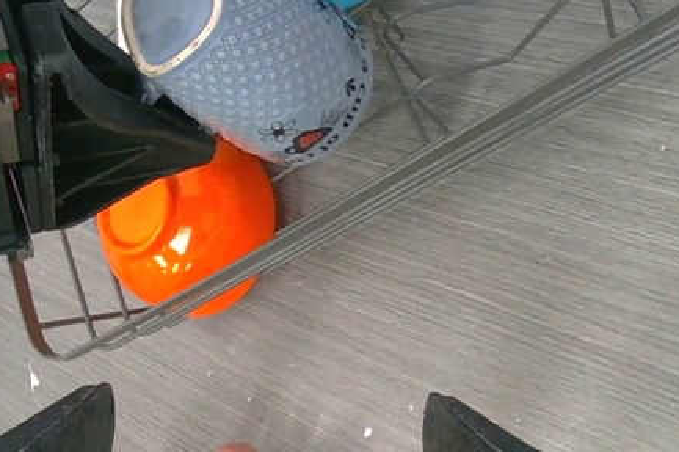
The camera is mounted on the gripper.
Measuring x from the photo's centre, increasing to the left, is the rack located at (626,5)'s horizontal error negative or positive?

Negative.

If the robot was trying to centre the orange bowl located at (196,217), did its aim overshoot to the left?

No.

